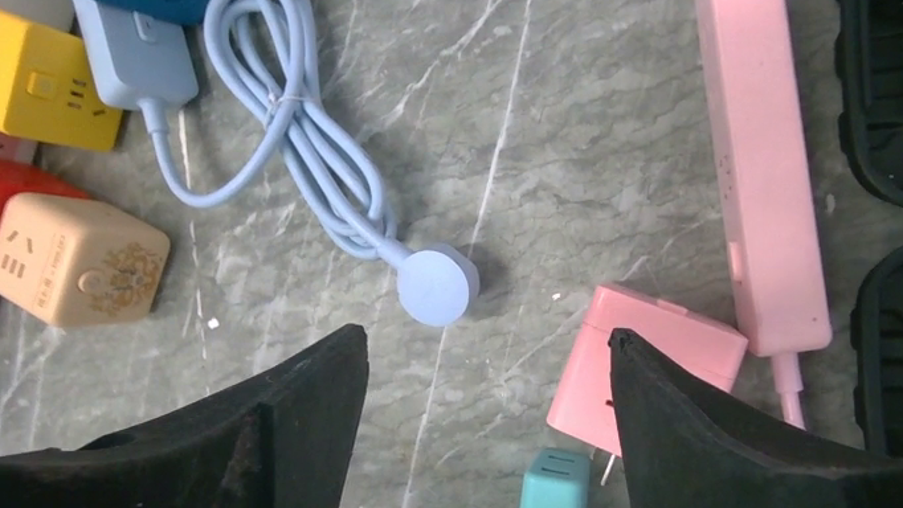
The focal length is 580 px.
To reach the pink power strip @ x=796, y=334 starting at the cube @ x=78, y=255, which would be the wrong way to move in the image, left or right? left
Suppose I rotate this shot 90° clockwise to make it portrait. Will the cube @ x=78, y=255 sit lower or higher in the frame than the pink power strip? higher
